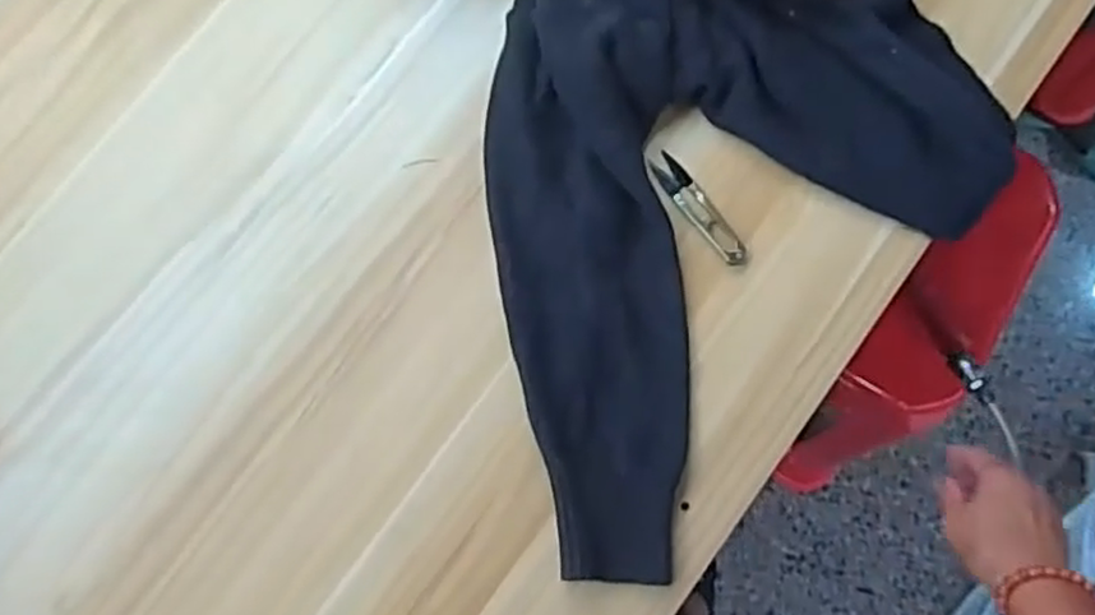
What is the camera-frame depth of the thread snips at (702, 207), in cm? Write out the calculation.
Opposite edges: (653, 156), (745, 263)
Physical span across the line of sight ≈ 10.7 cm
Apparent span = √((745 − 653)² + (263 − 156)²) = 141 px
Focal length ≈ 870 px
Depth = focal length × physical span ÷ apparent span = 870 × 10.7 ÷ 141 = 66.0 cm
